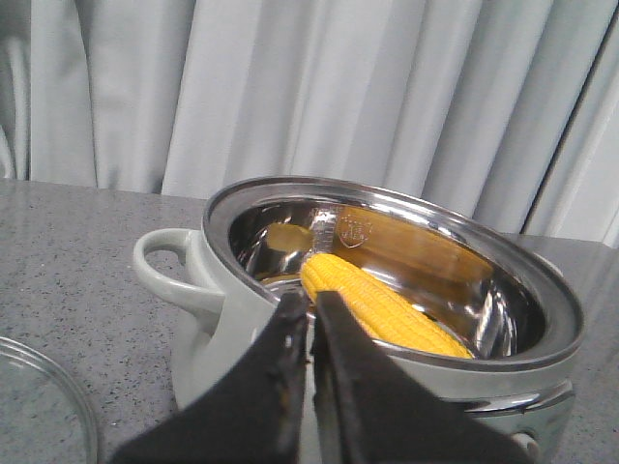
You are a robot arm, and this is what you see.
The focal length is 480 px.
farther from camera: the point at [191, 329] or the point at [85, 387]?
the point at [85, 387]
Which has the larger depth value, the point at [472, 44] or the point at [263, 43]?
the point at [472, 44]
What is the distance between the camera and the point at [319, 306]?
about 0.102 m
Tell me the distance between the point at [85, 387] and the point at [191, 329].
about 0.117 m
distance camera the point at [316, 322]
about 0.101 m
